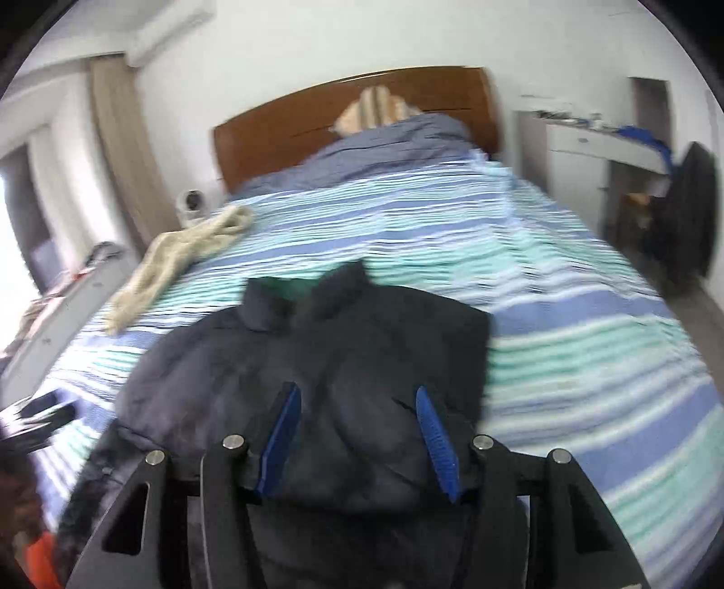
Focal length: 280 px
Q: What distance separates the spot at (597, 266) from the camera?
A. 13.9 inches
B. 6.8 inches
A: A
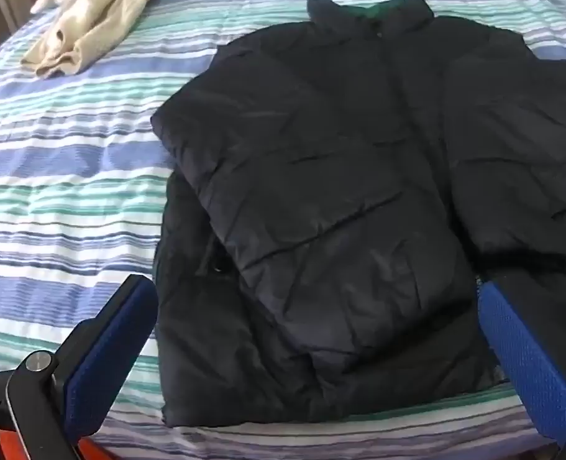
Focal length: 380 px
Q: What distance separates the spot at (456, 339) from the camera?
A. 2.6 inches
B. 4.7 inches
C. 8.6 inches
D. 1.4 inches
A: C
